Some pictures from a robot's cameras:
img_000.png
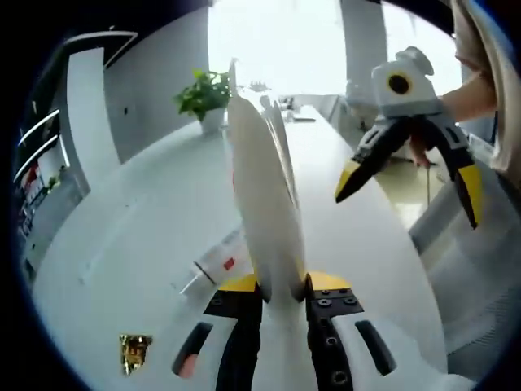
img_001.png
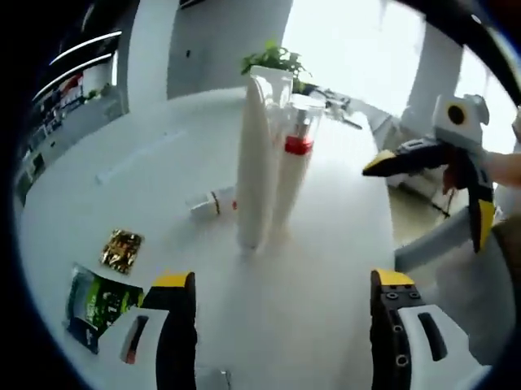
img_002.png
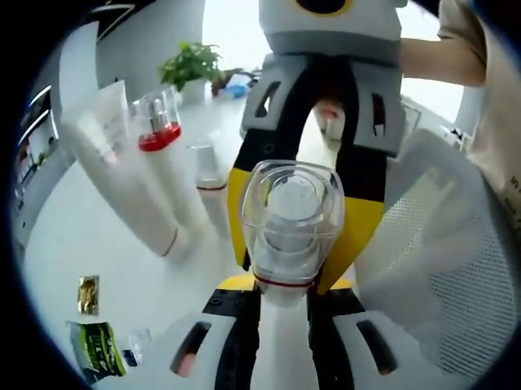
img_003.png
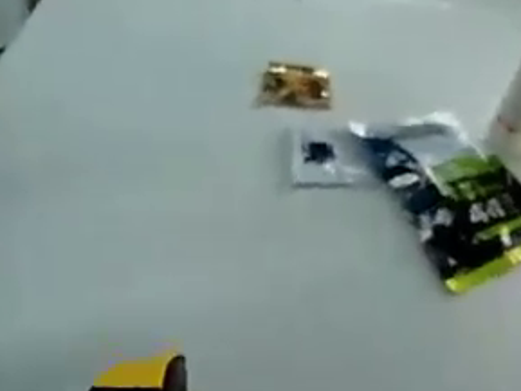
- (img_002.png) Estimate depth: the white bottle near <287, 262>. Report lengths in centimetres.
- The white bottle near <287, 262> sits about 6.0 centimetres away.
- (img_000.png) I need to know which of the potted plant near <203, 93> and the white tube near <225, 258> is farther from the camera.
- The potted plant is farther.
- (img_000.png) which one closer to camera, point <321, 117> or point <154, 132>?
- Point <321, 117> is closer.
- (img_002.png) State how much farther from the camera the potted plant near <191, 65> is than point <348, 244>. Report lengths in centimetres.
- Looks like 50.6 centimetres.
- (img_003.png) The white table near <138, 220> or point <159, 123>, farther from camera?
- That's point <159, 123>.
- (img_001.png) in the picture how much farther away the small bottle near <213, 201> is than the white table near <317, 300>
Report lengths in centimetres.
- Roughly 4.7 centimetres farther from the camera.
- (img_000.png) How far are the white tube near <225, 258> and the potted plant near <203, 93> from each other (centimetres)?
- The distance is about 80.8 centimetres.
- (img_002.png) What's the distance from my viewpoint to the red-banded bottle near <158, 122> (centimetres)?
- Depth: 10.8 centimetres.
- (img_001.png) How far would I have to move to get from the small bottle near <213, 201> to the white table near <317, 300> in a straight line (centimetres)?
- Just about 17.6 centimetres.
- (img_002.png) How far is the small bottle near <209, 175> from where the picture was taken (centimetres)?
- That's 12.6 centimetres.
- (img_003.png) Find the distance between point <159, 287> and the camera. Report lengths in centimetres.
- Depth: 21.0 centimetres.
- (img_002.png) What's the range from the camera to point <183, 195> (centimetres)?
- Point <183, 195> sits about 15.4 centimetres away.
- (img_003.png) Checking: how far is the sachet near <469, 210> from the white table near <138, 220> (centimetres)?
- approx 22.6 centimetres
